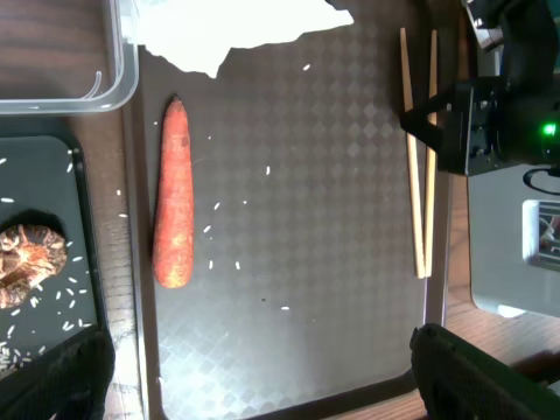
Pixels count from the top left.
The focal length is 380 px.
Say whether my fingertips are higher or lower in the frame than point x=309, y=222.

The fingertips are lower in the frame.

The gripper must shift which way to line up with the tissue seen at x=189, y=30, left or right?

Confirmed: left.

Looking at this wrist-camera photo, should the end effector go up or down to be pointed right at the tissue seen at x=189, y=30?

Looks like up.

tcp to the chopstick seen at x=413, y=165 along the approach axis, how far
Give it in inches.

I'd say 11.1 inches.

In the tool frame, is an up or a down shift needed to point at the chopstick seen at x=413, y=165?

Move the gripper down.

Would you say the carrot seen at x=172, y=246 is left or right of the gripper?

Confirmed: left.

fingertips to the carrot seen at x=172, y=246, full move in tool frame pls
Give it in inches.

The gripper should go 2.6 inches to the left, 2.8 inches down and 6.4 inches forward.

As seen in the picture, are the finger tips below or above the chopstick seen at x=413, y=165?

The finger tips appear below the chopstick seen at x=413, y=165 in the picture.

